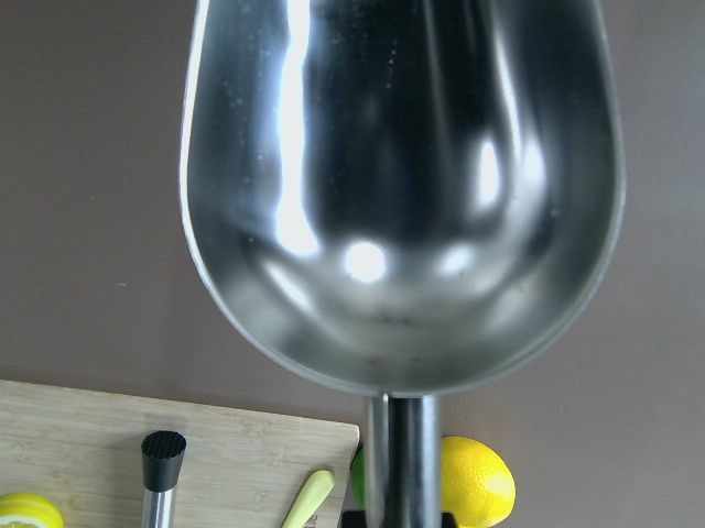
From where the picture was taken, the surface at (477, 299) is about 12 cm away.
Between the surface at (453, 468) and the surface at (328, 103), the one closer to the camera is the surface at (328, 103).
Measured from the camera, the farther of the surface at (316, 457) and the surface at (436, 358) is the surface at (316, 457).
